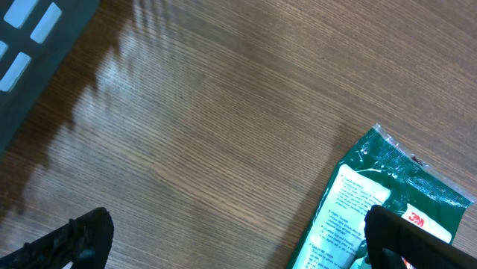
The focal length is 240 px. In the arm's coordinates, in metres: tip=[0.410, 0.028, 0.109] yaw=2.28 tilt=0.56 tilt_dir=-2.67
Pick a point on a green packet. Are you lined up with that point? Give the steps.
Green packet: at (381, 176)
Where the gripper would land: (218, 184)
Offset right in the image ≈ 0.153 m
Offset up in the image ≈ 0.006 m
Image right, in the arm's axes = (cos(yaw), sin(yaw)) = (cos(2.28), sin(2.28)) = (-0.651, 0.759)
Image up, in the arm's axes = (-sin(yaw), cos(yaw)) = (-0.759, -0.651)
Move = offset right × image right + offset up × image up = 0.153 × (-0.651, 0.759) + 0.006 × (-0.759, -0.651) = (-0.104, 0.112) m
New position = tip + move = (0.410, 0.028) + (-0.104, 0.112) = (0.306, 0.140) m
Distance to move = √((-0.104)² + 0.112²) = 0.153 m
Lined up (within 0.02 m)? 0.153 ≥ 0.02, so no
